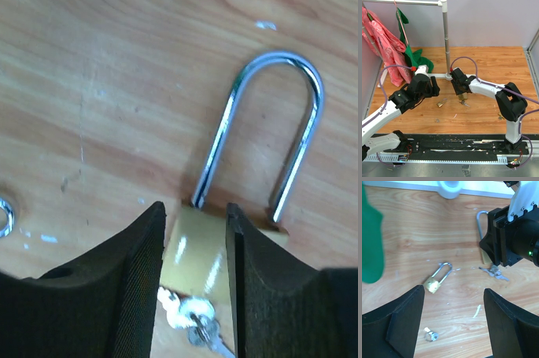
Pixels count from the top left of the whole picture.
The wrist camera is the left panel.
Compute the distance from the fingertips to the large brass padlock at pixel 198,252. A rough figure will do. Roughly 4 centimetres.
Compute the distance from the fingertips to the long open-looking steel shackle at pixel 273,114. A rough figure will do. Roughly 6 centimetres.
